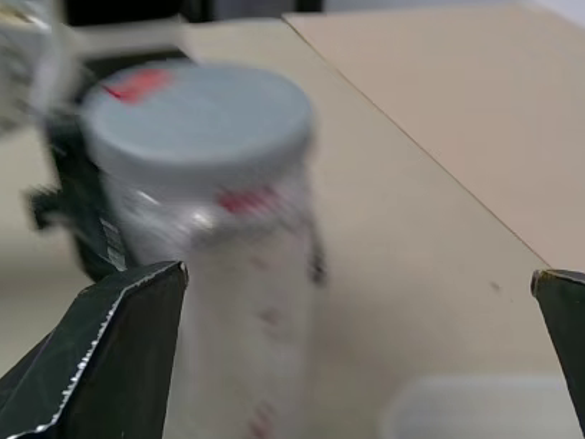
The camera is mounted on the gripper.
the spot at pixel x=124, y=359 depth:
7 cm
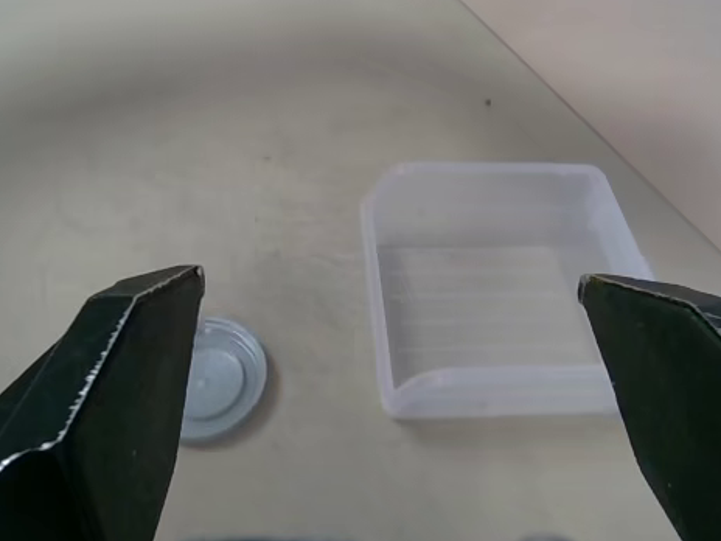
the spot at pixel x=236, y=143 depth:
34 cm
